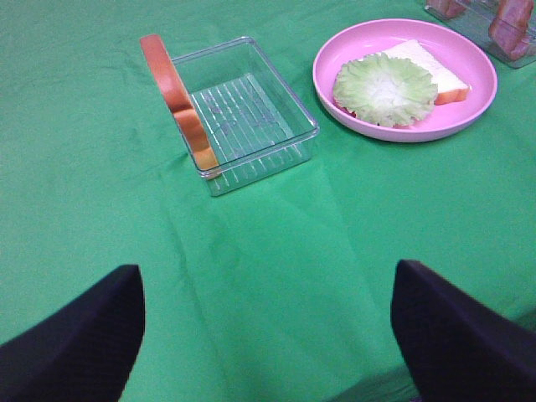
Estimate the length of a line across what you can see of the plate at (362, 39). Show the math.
Actual size ≈ 20.9 cm
Opposite edges: (313, 80), (497, 80)
Size in pixels = 497 - 313 = 184 px
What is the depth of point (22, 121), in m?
0.532
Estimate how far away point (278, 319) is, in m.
0.355
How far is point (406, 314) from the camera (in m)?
0.110
